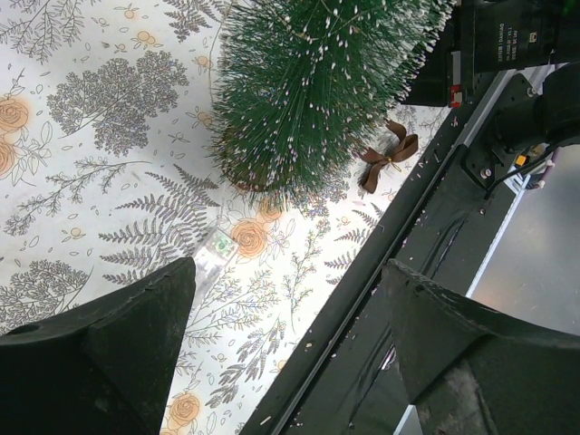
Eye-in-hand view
Input: Could you tell me how far apart pixel x=545, y=319 and pixel x=106, y=17 really are? Tell me briefly.
Output: Somewhere around 68cm.
Input: Is pixel x=285, y=210 further away from the camera than pixel x=90, y=142? Yes or no?
Output: yes
Input: depth of pixel x=470, y=14
Tell me briefly.
Output: 28cm.
Input: Which has the larger distance to the camera, pixel x=127, y=372 or pixel x=545, y=319? Tell me briefly.
Output: Pixel x=545, y=319 lies farther out.
Input: Compare the depth of pixel x=147, y=346 and pixel x=106, y=17. Which is farther? Tell me briefly.
Output: Pixel x=106, y=17, I'd say.
